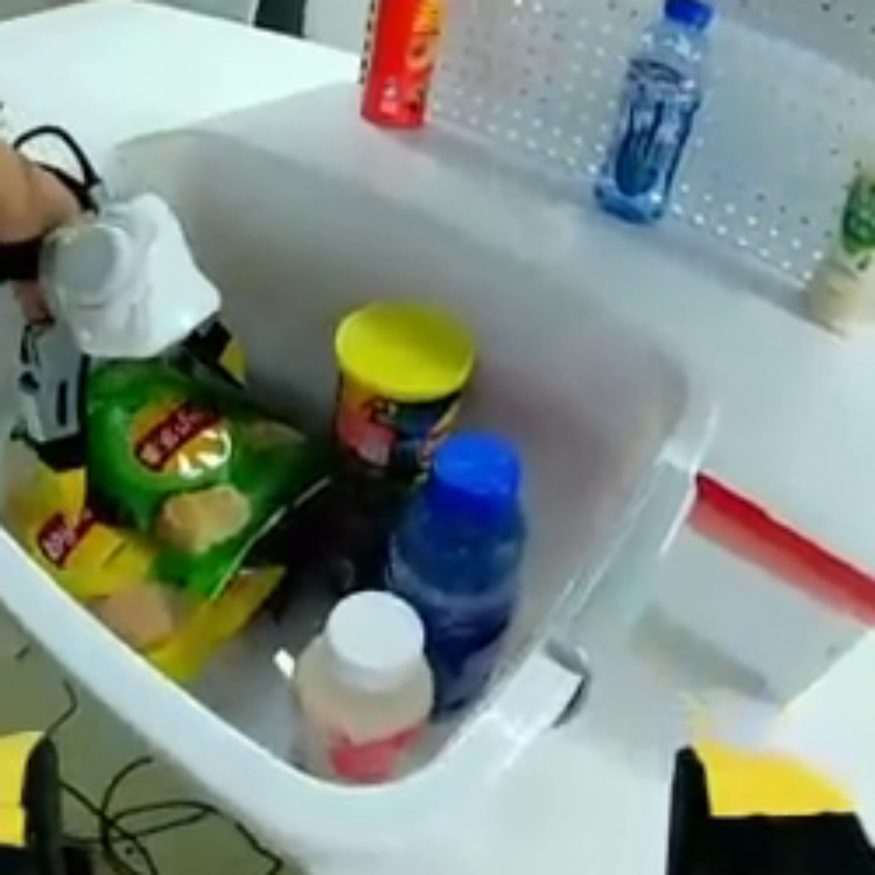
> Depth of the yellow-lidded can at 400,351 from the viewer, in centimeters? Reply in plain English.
Seen from the camera, the yellow-lidded can at 400,351 lies at a depth of 36.8 cm.
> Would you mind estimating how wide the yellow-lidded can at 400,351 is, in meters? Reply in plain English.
The breadth of the yellow-lidded can at 400,351 is about 0.058 m.
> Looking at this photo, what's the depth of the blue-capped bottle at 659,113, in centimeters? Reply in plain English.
The camera is separated from the blue-capped bottle at 659,113 by 54.9 cm.
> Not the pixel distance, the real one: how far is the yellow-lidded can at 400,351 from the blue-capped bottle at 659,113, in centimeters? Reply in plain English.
Between the yellow-lidded can at 400,351 and the blue-capped bottle at 659,113, the distance is 35.9 cm.
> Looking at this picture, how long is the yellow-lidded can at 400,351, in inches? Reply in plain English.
The overall length of the yellow-lidded can at 400,351 works out to 3.6 in.
